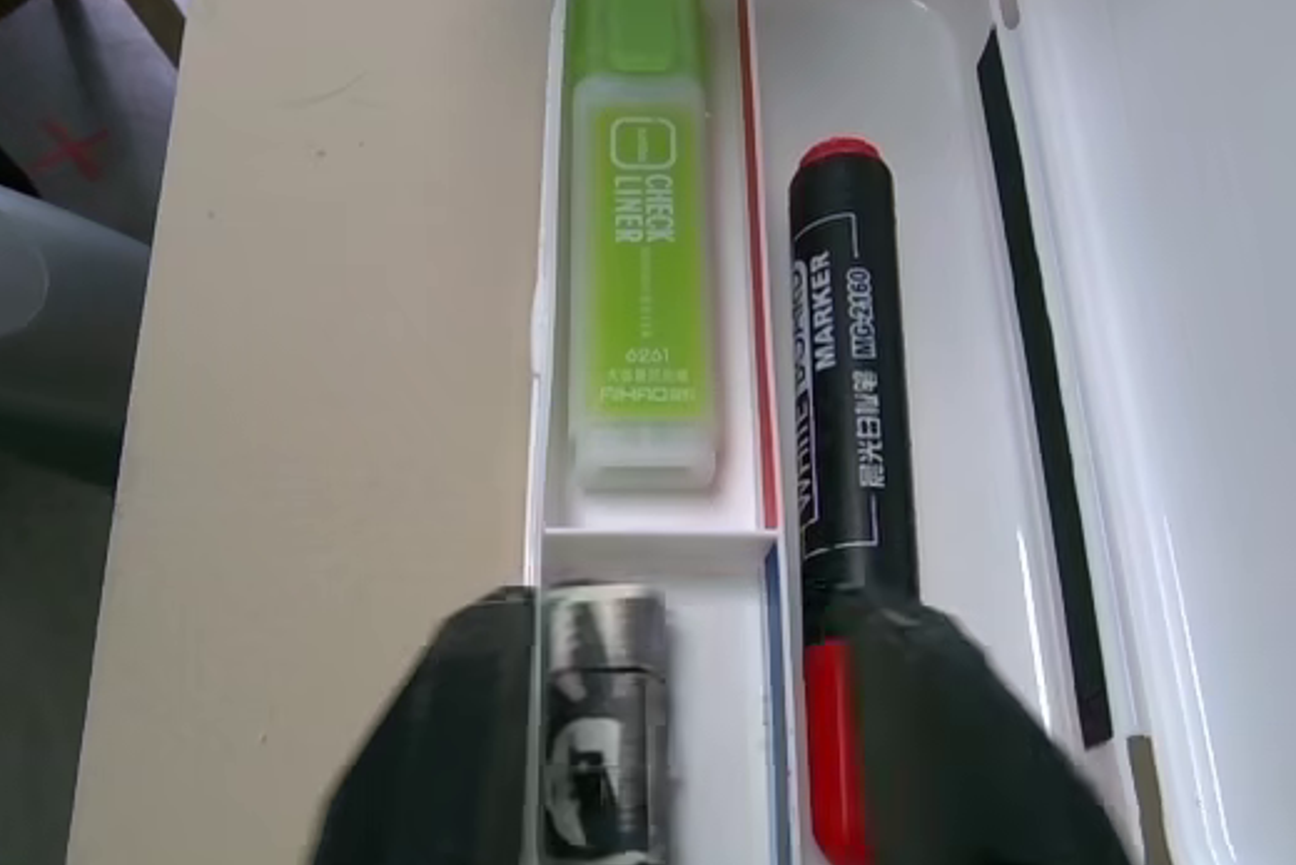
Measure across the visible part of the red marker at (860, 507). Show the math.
Physical span ≈ 1.7 cm
Edge pixels: (800, 510), (914, 506)
Span in the image = √((914 - 800)² + (510 - 506)²) = 114 px
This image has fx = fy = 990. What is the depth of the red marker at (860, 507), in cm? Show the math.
Depth = focal length × physical span / span in the image = 990 × 1.7 / 114 = 14.8 cm
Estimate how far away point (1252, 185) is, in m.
0.14
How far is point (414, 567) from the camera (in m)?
0.16
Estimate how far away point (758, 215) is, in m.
0.17
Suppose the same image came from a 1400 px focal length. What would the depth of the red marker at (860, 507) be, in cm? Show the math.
Depth = focal length × physical span / span in the image = 1400 × 1.7 / 114 = 20.9 cm
